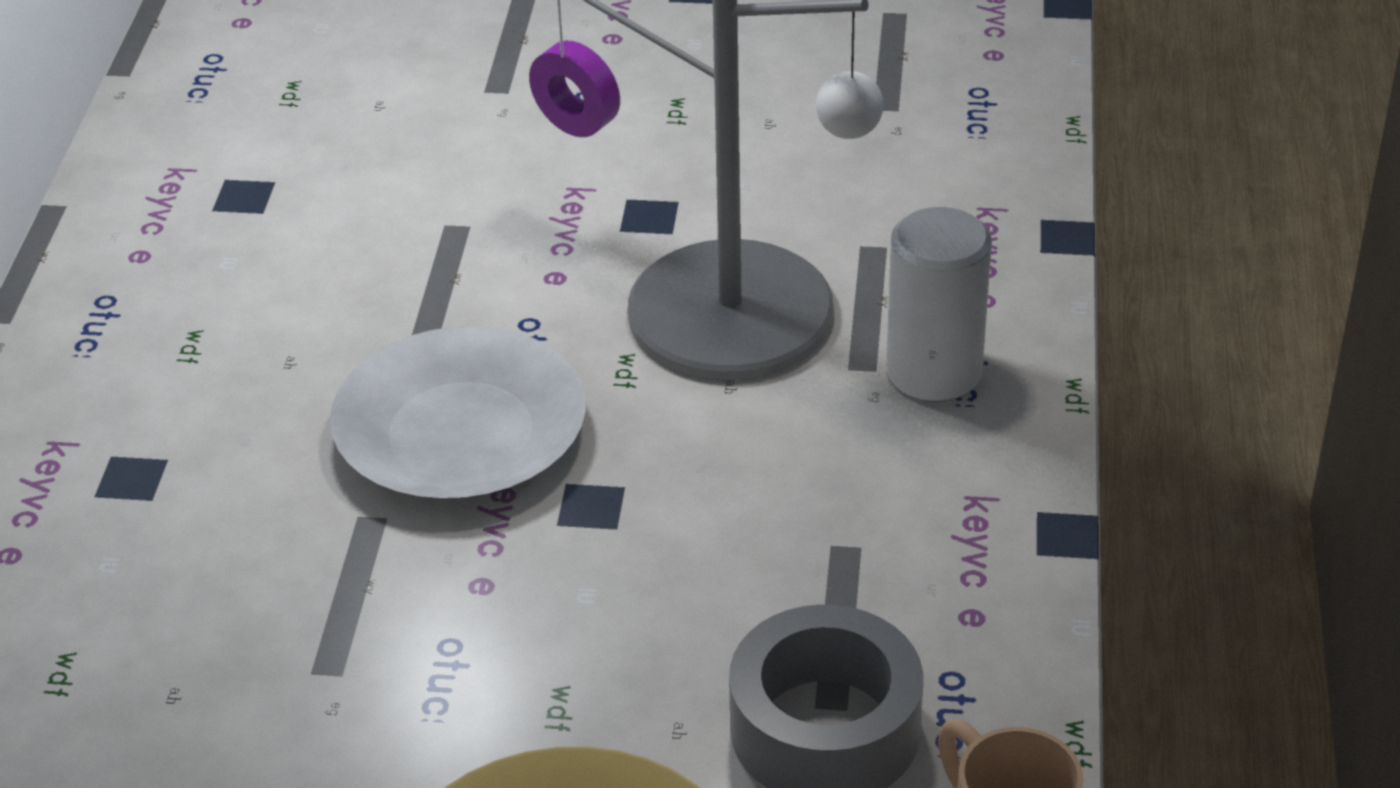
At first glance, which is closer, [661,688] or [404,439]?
[661,688]

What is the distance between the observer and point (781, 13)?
1579 mm

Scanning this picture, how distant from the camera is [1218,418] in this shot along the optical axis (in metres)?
3.05

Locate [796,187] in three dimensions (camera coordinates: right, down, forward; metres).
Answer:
(0.073, -0.155, 1.892)

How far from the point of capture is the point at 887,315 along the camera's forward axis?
177.9 cm

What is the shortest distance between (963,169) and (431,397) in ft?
1.51

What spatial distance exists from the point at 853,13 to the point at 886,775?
464 millimetres

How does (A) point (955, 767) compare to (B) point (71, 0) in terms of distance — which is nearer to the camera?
(A) point (955, 767)

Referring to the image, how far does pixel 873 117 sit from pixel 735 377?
233 mm

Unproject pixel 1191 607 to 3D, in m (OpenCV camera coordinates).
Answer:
(0.550, 0.239, 2.817)

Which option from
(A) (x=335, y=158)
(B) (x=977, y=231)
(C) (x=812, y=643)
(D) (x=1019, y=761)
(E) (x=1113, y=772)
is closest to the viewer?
(D) (x=1019, y=761)

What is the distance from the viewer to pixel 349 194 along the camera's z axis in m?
1.90

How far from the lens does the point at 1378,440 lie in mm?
2496

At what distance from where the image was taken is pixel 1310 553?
9.433ft

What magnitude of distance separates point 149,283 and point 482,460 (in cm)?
32.2

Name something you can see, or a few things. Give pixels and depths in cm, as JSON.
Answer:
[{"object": "can", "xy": [937, 303], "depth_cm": 164.7}, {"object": "plate", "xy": [457, 412], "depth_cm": 170.6}]

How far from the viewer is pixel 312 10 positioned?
2087mm

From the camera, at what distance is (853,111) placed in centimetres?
157.4
